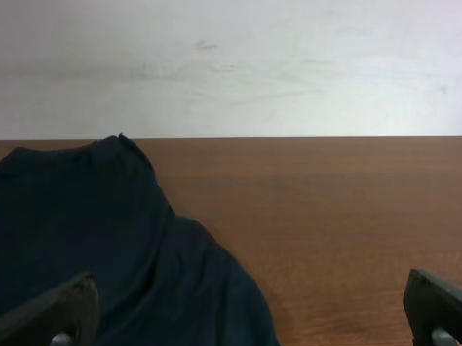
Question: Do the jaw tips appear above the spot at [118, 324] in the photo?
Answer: yes

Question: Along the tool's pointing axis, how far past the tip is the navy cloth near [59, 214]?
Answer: 0.247 m

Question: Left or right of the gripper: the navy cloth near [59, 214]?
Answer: left

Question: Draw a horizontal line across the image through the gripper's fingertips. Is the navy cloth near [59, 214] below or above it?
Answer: above

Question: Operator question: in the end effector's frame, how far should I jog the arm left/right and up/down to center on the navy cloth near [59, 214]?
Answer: left 0.234 m / down 0.136 m

